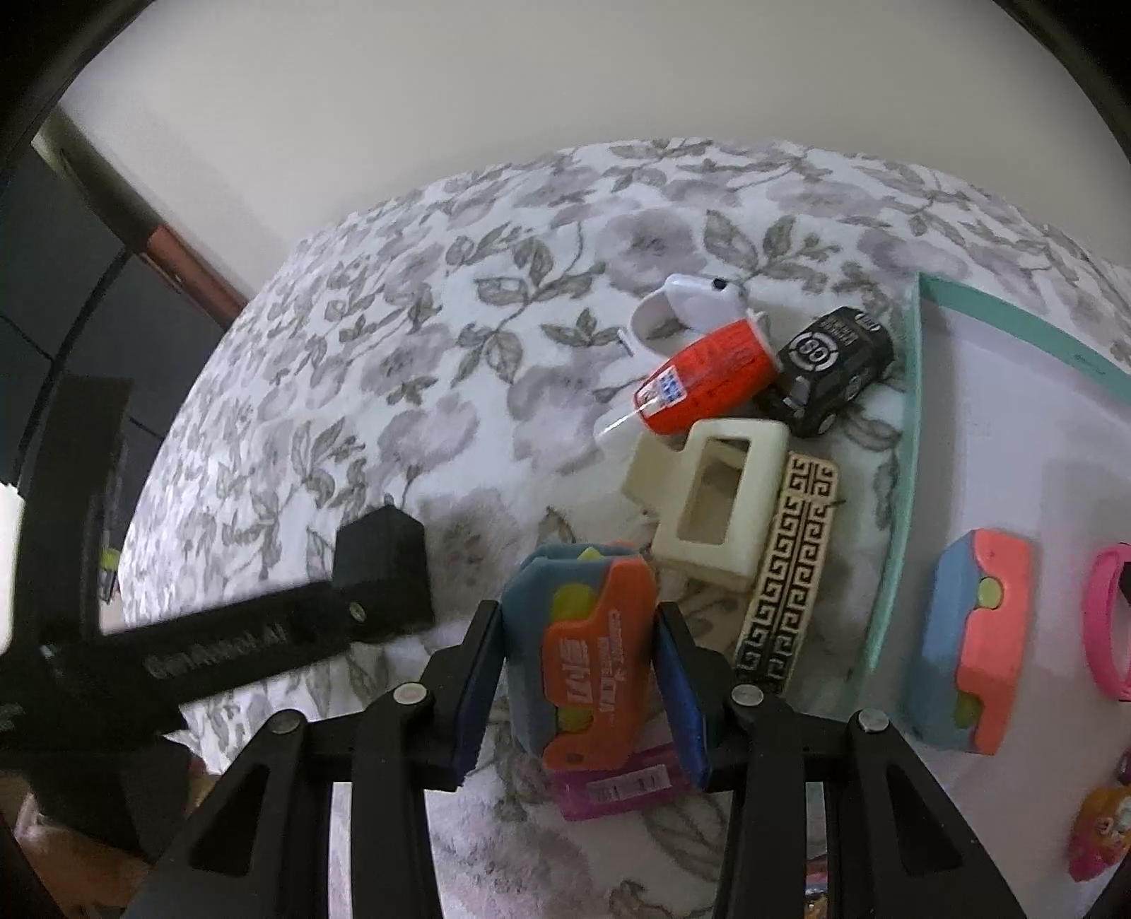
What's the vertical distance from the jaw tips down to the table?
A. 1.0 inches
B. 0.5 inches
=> A
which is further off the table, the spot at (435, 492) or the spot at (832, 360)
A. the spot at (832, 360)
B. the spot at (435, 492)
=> A
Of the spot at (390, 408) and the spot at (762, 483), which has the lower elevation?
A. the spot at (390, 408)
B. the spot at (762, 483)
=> A
